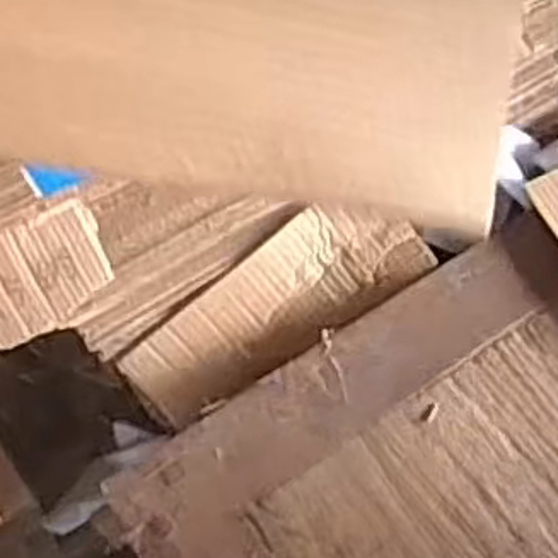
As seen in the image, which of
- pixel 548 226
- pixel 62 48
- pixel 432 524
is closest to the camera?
pixel 62 48

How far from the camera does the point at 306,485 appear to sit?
0.849 meters

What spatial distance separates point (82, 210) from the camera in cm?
88.6

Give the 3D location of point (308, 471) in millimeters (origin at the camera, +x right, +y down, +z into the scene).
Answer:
(24, 158, 854)

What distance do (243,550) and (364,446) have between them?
0.418 ft

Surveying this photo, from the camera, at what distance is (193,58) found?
441 mm

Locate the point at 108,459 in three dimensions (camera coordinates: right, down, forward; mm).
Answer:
(-158, 171, 1008)

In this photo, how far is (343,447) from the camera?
33.75 inches

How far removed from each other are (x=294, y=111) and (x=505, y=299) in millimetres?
495

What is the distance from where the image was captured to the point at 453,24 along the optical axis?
1.478ft

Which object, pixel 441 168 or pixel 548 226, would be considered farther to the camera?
pixel 548 226

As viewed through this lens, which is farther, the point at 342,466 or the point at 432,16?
the point at 342,466

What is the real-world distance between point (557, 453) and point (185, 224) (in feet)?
1.204

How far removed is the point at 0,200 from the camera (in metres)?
0.855

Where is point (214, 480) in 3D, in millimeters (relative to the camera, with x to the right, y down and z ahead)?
(-52, 164, 859)

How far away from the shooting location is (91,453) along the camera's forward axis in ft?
3.560

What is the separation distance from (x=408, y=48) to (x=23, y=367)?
653mm

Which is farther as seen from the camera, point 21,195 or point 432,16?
point 21,195

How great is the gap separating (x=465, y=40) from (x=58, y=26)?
0.167 metres

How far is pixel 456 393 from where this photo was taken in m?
0.869

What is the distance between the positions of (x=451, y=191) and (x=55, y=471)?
69.8cm

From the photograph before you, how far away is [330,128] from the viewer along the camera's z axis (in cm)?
45.4

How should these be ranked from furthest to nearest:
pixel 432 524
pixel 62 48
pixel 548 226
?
pixel 548 226 → pixel 432 524 → pixel 62 48
